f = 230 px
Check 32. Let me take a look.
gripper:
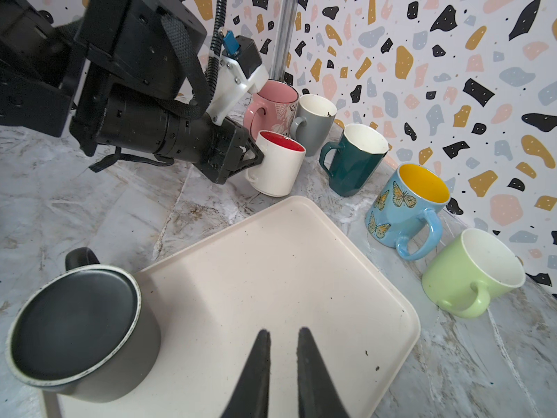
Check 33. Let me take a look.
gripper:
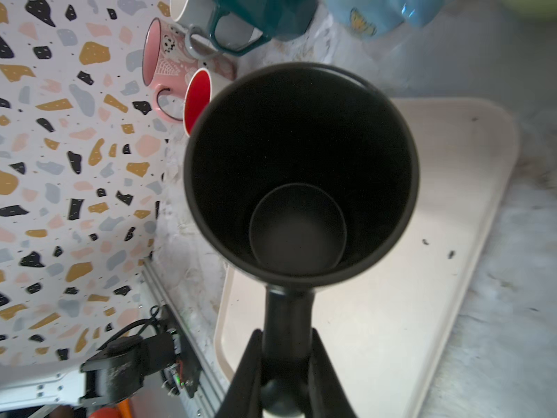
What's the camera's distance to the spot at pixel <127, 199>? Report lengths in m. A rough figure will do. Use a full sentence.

The distance from the camera to the spot at pixel <127, 199> is 0.66 meters.

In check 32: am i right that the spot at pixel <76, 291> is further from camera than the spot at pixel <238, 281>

No.

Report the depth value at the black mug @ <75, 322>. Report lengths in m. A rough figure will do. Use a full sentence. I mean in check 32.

The distance between the lens and the black mug @ <75, 322> is 0.18 meters.

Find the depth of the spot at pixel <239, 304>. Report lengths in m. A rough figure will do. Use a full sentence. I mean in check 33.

The distance from the camera to the spot at pixel <239, 304> is 0.36 meters.

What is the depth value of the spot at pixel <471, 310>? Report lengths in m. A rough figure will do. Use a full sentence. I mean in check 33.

The distance between the lens and the spot at pixel <471, 310> is 0.16 meters.

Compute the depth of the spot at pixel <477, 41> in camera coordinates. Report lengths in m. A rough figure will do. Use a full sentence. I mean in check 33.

In camera coordinates, the spot at pixel <477, 41> has a depth of 0.16 meters.

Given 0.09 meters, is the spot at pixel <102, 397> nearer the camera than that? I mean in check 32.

No.

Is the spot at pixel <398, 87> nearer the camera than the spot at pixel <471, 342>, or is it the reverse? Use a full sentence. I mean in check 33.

Weighing the spot at pixel <398, 87> against the spot at pixel <471, 342> for camera distance, the nearer is the spot at pixel <471, 342>.

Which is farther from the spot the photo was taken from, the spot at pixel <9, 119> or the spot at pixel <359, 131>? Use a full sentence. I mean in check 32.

Comparing how far the spot at pixel <9, 119> and the spot at pixel <359, 131> are from the camera, the farther is the spot at pixel <359, 131>.

